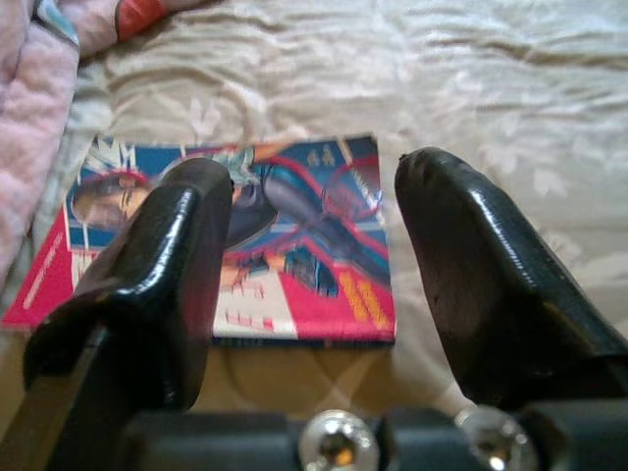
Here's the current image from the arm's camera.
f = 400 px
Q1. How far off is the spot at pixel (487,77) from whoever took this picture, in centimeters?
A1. 36.1

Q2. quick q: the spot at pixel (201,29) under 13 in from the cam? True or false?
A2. False.

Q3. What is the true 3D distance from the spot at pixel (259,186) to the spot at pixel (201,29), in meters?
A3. 0.261

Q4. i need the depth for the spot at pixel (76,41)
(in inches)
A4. 13.9

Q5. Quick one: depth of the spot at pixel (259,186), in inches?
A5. 9.9

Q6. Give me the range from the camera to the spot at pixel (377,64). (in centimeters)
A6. 37.5

